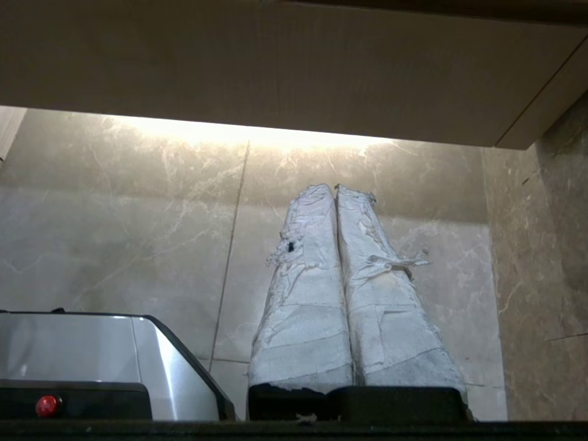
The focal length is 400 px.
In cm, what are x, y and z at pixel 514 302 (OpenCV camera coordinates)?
(41.6, 15.5, 73.5)

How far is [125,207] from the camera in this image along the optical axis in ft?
2.954

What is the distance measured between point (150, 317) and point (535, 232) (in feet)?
2.164

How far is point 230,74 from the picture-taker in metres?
0.619

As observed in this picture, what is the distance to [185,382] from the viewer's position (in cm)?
53.6

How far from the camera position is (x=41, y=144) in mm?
967

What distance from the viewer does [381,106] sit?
0.655 meters

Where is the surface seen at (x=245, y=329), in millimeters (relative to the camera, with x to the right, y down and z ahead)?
(-99, 220, 797)

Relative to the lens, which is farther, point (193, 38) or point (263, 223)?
point (263, 223)

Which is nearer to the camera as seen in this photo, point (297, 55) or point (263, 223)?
point (297, 55)

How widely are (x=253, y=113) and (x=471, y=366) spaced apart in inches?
24.79

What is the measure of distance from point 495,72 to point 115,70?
583 mm

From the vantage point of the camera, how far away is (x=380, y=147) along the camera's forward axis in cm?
96.4

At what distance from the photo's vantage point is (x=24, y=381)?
52.5 centimetres

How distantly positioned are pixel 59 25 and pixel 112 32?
7.5cm

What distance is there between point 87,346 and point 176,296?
11.23 inches

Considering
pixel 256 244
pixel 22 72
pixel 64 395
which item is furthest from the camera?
pixel 256 244

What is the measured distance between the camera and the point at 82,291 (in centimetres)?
82.4

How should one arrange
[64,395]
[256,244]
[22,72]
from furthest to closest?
[256,244]
[22,72]
[64,395]

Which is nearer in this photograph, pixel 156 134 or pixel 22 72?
pixel 22 72

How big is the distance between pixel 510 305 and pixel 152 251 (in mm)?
737

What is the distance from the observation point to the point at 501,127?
26.60 inches

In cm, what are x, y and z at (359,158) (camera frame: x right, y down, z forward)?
(15.9, -14.8, 95.3)
